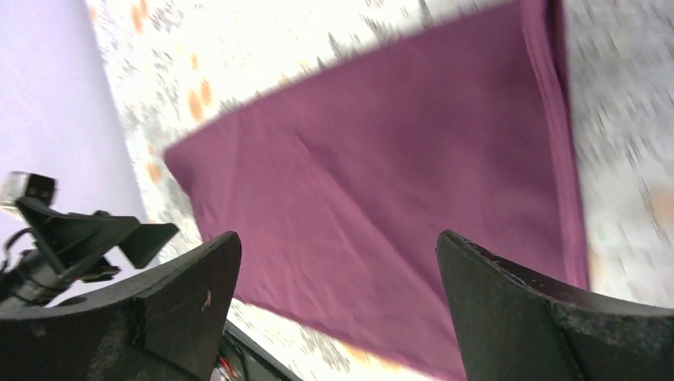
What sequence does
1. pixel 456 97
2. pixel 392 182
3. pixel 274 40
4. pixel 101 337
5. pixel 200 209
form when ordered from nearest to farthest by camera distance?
1. pixel 101 337
2. pixel 456 97
3. pixel 392 182
4. pixel 274 40
5. pixel 200 209

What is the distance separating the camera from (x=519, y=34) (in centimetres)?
15.5

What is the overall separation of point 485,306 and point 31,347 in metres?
0.101

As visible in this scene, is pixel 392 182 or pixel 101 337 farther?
pixel 392 182

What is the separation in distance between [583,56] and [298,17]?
0.187 meters

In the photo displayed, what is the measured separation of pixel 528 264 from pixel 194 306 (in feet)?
0.540

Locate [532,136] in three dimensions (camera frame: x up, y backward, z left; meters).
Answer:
(0.028, -0.163, -0.092)

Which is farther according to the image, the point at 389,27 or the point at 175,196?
the point at 175,196

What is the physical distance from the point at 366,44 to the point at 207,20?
21.3 centimetres

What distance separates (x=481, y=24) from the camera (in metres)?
0.165

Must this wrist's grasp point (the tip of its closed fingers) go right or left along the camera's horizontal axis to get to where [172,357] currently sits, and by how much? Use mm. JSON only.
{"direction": "left", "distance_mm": 43}

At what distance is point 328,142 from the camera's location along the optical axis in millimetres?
266

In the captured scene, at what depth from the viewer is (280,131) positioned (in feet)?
1.003

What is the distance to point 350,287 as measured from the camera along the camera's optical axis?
29.8cm

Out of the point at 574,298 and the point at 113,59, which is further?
the point at 113,59

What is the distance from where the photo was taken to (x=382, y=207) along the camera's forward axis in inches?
9.64

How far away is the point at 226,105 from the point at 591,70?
0.320 m

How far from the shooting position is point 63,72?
654 millimetres

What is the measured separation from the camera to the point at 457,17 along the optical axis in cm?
17.2

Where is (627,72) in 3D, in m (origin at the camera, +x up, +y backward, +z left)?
(0.048, -0.133, -0.113)

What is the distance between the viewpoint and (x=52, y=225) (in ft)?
1.172

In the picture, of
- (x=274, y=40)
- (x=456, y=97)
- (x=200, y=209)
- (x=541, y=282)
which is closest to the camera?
(x=541, y=282)

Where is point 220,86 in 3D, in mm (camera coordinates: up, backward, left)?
(114, -361, 126)

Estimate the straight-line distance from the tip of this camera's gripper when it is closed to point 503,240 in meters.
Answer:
0.099

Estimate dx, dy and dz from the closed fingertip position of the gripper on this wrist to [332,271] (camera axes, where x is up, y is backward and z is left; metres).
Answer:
(-0.051, -0.160, 0.006)

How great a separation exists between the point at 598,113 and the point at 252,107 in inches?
10.65

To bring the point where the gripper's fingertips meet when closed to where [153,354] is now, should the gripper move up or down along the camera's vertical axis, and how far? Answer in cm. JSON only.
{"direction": "down", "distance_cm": 1.9}
